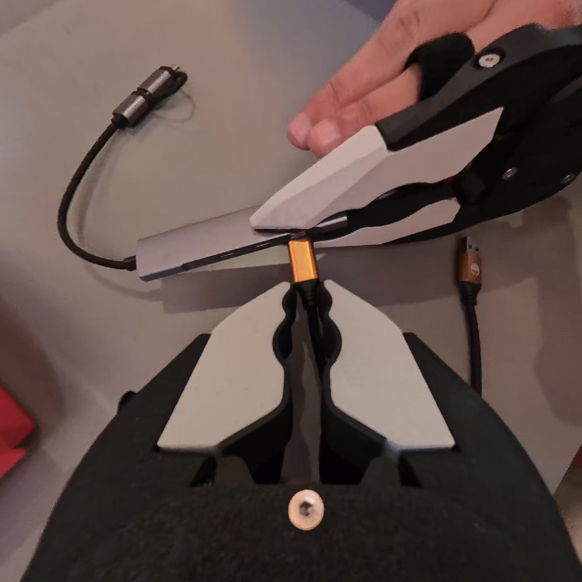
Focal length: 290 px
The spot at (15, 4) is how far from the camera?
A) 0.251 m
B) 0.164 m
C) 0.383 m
A) 0.251 m
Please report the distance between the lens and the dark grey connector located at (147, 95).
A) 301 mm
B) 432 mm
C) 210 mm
C) 210 mm
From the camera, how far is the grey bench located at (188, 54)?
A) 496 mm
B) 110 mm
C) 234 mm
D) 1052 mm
C) 234 mm
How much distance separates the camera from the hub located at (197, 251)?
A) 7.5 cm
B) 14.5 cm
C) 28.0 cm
B) 14.5 cm
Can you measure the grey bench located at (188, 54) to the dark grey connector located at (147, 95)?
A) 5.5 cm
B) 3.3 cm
A) 5.5 cm
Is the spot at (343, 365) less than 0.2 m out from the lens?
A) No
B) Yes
B) Yes
